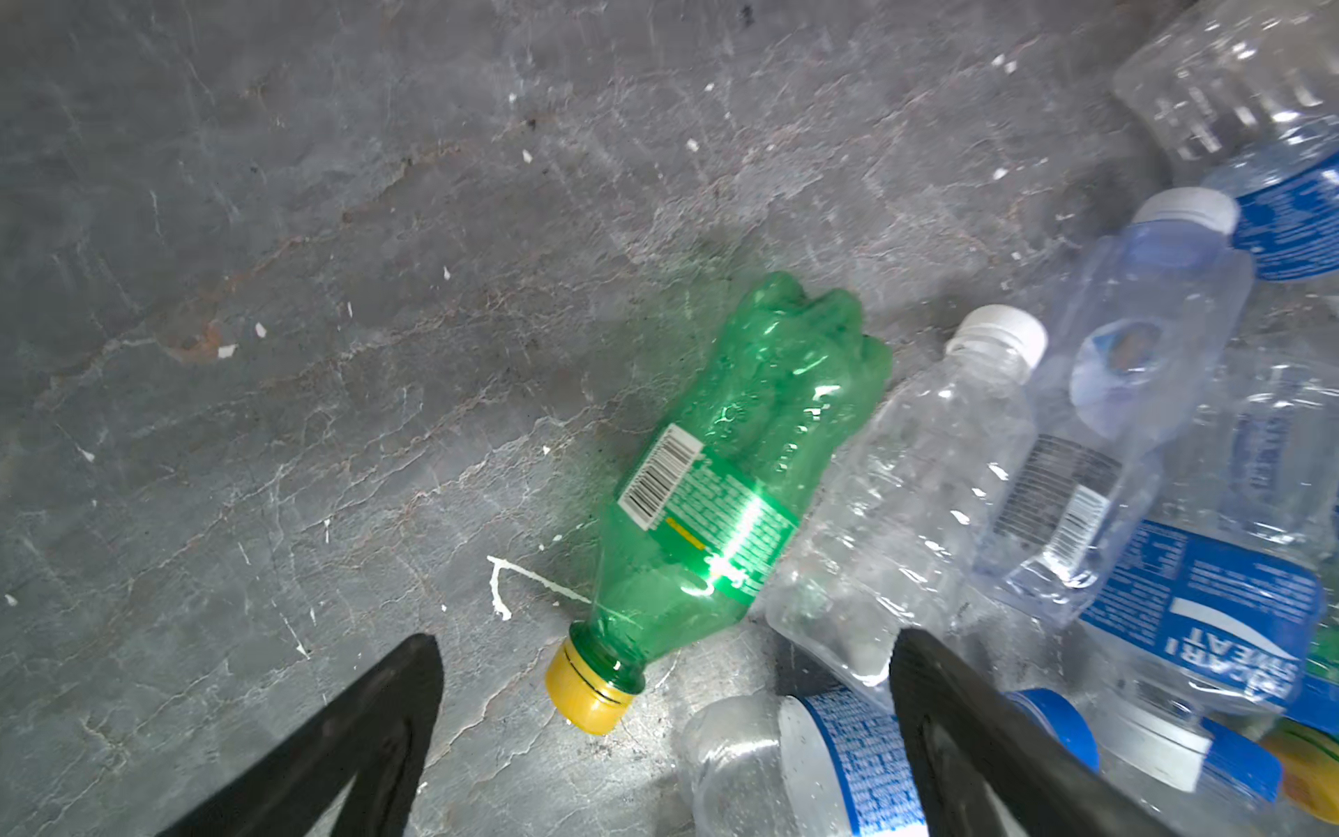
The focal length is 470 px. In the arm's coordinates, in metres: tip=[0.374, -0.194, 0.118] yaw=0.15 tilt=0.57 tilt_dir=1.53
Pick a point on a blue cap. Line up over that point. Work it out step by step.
Blue cap: pixel (1043, 704)
Where the gripper would land: (645, 586)
Gap right in the picture ≈ 0.161 m
Gap up in the picture ≈ -0.058 m
Picture right, in the arm's axes = (cos(yaw), sin(yaw)) = (cos(0.15), sin(0.15)) = (0.989, 0.149)
Picture up, in the arm's axes = (-sin(yaw), cos(yaw)) = (-0.149, 0.989)
Move = gap right × picture right + gap up × picture up = 0.161 × (0.989, 0.149) + (-0.058) × (-0.149, 0.989) = (0.168, -0.033) m
New position = tip + move = (0.374, -0.194) + (0.168, -0.033) = (0.542, -0.227) m
Length of the move = √(0.168² + (-0.033)²) = 0.171 m
Lined up already (within 0.02 m)? 0.171 ≥ 0.02, so no
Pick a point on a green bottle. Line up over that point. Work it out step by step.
Green bottle: pixel (704, 513)
Where the gripper would land: (645, 586)
Gap right in the picture ≈ 0.017 m
Gap up in the picture ≈ 0.022 m
Picture right, in the arm's axes = (cos(yaw), sin(yaw)) = (cos(0.15), sin(0.15)) = (0.989, 0.149)
Picture up, in the arm's axes = (-sin(yaw), cos(yaw)) = (-0.149, 0.989)
Move = gap right × picture right + gap up × picture up = 0.017 × (0.989, 0.149) + 0.022 × (-0.149, 0.989) = (0.014, 0.024) m
New position = tip + move = (0.374, -0.194) + (0.014, 0.024) = (0.388, -0.170) m
Length of the move = √(0.014² + 0.024²) = 0.028 m
Lined up already (within 0.02 m)? 0.028 ≥ 0.02, so no
